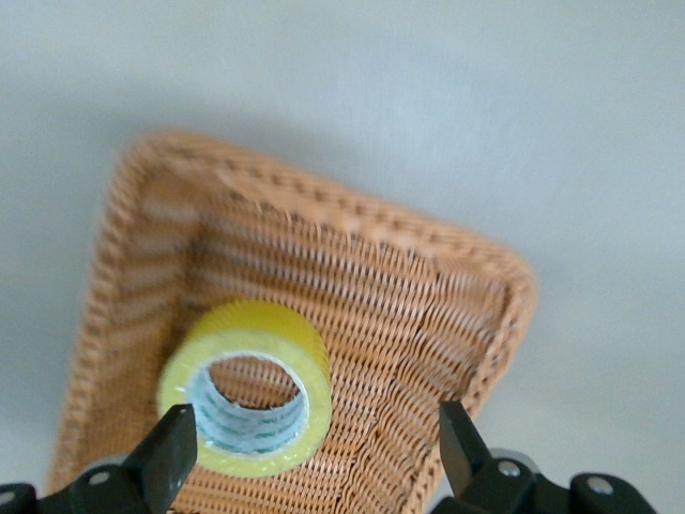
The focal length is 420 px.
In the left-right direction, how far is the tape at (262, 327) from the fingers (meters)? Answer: 0.039 m left
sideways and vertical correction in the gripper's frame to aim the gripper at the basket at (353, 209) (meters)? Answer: 0.016 m right / 0.079 m up
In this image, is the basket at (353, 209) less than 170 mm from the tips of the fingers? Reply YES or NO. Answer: YES
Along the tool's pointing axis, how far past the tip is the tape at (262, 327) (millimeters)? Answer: 92 mm
